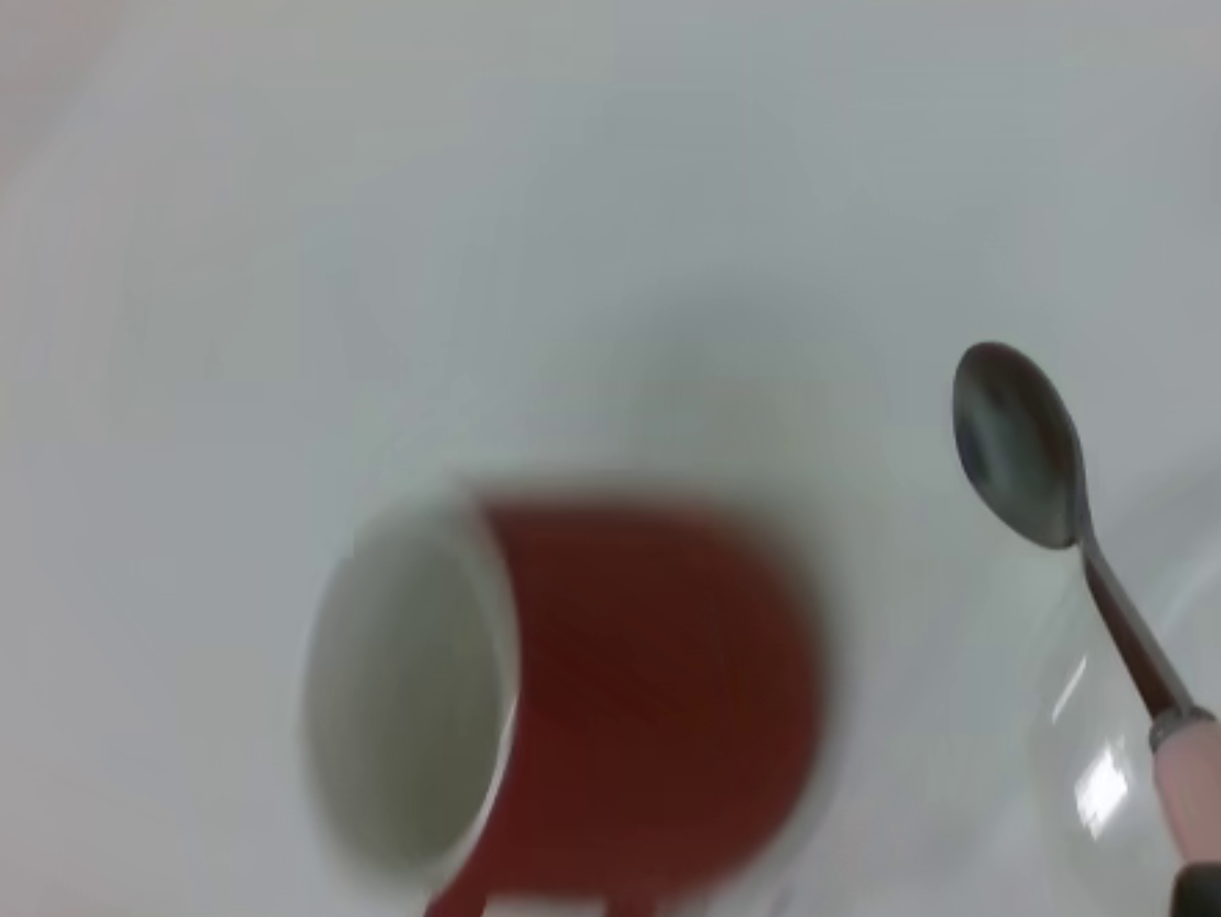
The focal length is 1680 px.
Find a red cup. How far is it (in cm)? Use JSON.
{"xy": [587, 722], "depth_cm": 32.3}
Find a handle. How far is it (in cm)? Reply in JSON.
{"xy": [451, 915], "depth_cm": 32.9}
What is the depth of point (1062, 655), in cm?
33.2
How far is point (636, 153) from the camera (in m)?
0.433
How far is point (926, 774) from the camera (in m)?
0.354
